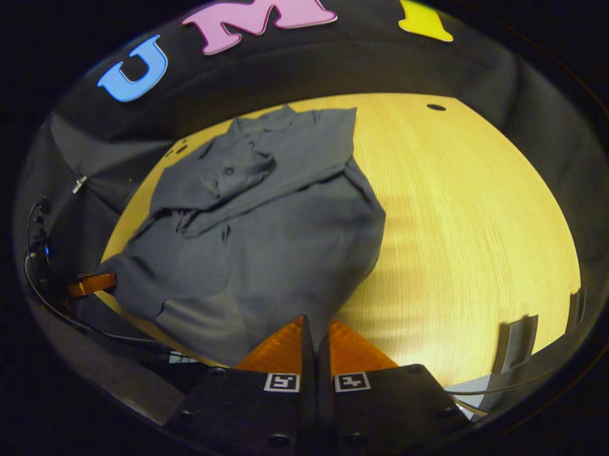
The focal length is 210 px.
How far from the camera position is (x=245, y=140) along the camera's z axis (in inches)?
17.39

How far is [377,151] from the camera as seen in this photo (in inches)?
11.80

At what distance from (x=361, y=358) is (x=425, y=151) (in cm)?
34.0

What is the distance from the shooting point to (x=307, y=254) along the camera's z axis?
21.7 cm

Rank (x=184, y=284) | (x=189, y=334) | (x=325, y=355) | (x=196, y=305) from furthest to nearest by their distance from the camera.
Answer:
(x=184, y=284), (x=196, y=305), (x=189, y=334), (x=325, y=355)

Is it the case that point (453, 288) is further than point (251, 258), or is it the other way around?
point (251, 258)

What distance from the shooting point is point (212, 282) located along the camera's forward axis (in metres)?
0.233

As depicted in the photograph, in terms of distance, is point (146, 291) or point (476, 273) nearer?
point (476, 273)

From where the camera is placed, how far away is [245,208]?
27.3 cm

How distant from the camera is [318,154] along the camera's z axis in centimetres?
29.4

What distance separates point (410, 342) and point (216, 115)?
2.692 feet

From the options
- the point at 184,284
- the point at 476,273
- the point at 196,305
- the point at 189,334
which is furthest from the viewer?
the point at 184,284

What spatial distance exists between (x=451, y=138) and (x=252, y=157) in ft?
1.203

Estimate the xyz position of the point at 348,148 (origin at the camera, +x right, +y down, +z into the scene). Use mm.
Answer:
(67, -139, 286)

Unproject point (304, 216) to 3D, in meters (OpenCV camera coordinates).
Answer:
(0.000, -0.016, 0.246)

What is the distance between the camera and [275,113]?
18.35 inches

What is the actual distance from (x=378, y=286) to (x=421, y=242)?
75 millimetres

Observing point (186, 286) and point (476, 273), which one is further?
point (186, 286)

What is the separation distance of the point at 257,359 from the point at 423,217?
0.231 metres

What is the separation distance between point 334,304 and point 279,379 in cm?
13.0

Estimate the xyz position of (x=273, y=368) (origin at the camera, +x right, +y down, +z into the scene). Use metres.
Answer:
(-0.015, 0.075, 0.073)

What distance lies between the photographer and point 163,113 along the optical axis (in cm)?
47.8

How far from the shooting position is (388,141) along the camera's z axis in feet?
1.010
